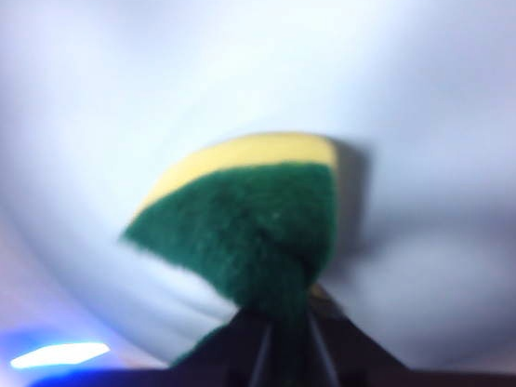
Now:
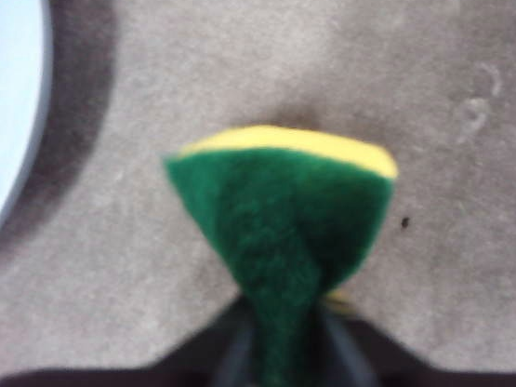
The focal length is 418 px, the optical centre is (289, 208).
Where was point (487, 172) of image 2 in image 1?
out of view
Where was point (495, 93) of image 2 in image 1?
out of view
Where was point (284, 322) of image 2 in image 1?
moved
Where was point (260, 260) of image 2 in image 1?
moved
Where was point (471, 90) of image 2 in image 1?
out of view
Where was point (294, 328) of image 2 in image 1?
moved
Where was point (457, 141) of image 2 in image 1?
out of view
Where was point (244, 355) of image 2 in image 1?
on the gripper
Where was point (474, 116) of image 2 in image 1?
out of view
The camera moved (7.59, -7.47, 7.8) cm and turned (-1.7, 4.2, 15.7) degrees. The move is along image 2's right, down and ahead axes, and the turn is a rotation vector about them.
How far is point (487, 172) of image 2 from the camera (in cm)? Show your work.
Match in image 1: out of view, so can't triangulate
Depth by eye ≈ 15.2 cm
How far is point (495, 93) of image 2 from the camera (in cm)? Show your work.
Match in image 1: out of view, so can't triangulate
Depth by eye ≈ 15.1 cm
